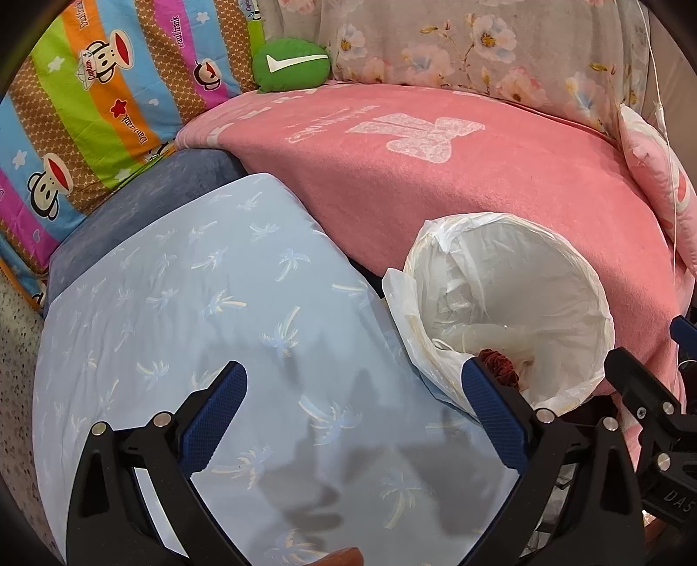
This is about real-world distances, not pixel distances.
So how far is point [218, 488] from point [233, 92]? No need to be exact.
51 inches
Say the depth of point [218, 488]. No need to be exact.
6 inches
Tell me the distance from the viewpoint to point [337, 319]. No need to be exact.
10 inches
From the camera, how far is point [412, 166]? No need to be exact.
14 inches
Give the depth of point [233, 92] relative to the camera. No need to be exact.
34 inches
